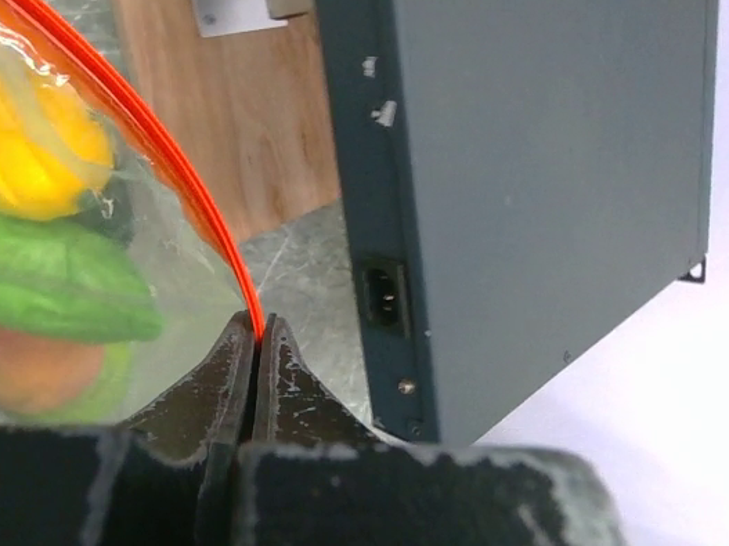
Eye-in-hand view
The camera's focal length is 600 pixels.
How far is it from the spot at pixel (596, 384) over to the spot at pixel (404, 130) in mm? about 725 mm
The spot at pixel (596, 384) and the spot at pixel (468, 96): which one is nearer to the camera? the spot at pixel (468, 96)
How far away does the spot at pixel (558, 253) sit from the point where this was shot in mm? about 289 mm
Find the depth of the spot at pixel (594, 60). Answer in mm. about 285 mm
